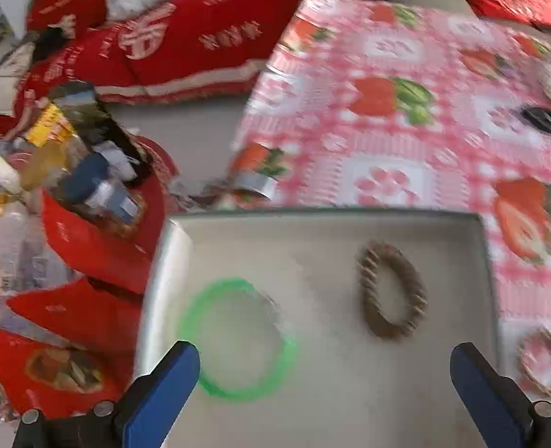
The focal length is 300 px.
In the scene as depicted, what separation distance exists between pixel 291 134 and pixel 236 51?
34.72 inches

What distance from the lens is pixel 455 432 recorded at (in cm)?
12.2

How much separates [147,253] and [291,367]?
38.8cm

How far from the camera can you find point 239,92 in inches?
43.60

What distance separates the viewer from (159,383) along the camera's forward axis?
8.0cm

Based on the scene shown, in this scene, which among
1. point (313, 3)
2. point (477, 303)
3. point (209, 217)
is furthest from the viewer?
point (313, 3)

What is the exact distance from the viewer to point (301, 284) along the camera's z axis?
19.1cm

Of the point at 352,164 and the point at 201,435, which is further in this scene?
the point at 352,164

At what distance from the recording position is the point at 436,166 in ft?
0.728

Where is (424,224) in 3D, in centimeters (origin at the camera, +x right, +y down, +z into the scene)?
(9.2, -0.1, 17.4)

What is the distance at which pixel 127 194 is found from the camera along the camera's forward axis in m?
0.481

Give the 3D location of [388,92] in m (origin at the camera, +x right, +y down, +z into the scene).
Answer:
(0.111, -0.140, 0.278)

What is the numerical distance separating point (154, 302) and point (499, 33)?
1.962 feet

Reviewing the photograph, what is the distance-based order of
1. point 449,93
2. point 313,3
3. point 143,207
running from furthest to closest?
point 143,207
point 313,3
point 449,93

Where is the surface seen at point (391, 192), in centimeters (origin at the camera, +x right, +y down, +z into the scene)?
(8.8, -2.6, 21.9)

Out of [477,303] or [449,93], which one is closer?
[477,303]

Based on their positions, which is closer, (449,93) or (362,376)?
(362,376)

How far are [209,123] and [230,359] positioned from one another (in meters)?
1.091

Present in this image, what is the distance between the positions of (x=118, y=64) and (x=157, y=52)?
22.8 cm

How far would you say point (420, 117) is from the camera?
9.93 inches

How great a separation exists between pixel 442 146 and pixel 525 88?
19.6 cm

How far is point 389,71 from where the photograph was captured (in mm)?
297

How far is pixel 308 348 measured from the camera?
0.558ft
